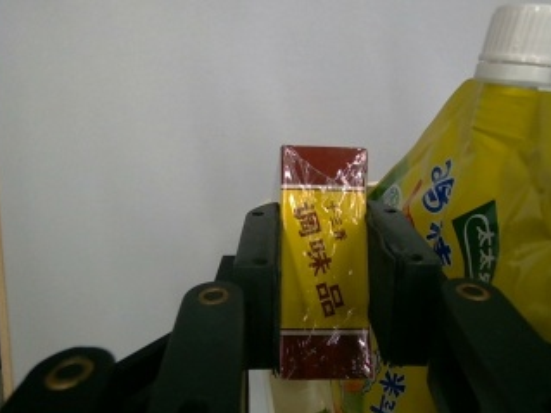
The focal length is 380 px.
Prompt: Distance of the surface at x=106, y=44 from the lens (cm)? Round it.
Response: 28 cm, roughly.

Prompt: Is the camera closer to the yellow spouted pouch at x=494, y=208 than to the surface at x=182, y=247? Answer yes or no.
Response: Yes.

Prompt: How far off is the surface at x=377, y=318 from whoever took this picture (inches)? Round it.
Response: 3 in, roughly.

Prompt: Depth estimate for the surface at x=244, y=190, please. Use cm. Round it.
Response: About 28 cm.

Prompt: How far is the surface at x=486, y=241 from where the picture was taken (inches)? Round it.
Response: 4 in.

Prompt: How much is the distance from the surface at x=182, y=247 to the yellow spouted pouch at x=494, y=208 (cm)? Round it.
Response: My estimate is 21 cm.

